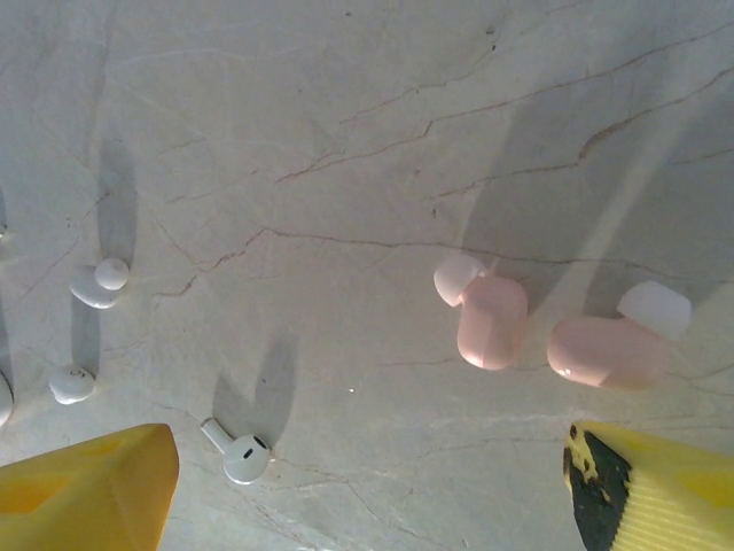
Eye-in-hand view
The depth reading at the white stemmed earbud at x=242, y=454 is sixteen centimetres.
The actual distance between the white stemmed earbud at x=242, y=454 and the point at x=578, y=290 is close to twelve centimetres.
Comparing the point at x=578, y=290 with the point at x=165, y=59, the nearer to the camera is the point at x=578, y=290.
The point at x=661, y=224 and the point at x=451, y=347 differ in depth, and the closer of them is the point at x=661, y=224.
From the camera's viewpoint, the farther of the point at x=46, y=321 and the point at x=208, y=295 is the point at x=46, y=321.
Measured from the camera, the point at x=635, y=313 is nine centimetres away.
